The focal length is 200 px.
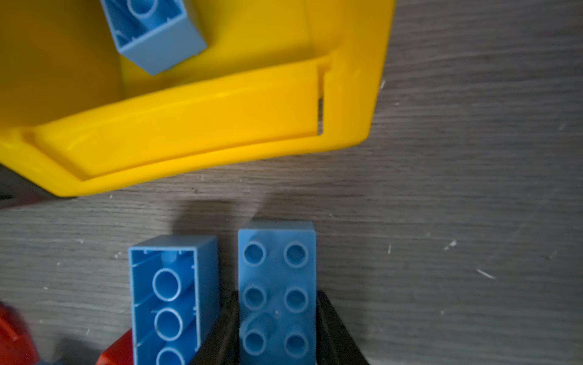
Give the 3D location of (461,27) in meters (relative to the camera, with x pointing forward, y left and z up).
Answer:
(0.088, -0.079, 0.063)

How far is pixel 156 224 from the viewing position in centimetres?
11.2

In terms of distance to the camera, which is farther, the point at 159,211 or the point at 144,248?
the point at 159,211

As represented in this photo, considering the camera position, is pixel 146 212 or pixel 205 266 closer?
pixel 205 266

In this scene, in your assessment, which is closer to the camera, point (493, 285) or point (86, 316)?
point (493, 285)

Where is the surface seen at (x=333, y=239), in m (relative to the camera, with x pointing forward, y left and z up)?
(0.099, -0.026, -0.025)

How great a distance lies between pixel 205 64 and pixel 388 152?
0.318 feet

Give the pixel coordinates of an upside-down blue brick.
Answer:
(172, 293)

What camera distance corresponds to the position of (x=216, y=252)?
0.104 meters

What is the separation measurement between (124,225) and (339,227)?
117 millimetres

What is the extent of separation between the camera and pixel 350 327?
9.8cm

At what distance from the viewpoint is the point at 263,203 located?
4.07 inches

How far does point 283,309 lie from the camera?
0.079m

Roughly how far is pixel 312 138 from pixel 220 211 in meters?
0.064

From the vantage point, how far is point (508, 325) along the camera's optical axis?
0.089 meters

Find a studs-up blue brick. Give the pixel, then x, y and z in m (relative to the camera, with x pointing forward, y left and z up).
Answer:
(277, 252), at (0.081, 0.001, -0.026)

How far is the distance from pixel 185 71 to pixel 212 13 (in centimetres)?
3.0

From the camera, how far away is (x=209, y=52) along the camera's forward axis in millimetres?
101

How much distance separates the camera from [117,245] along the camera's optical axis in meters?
0.116
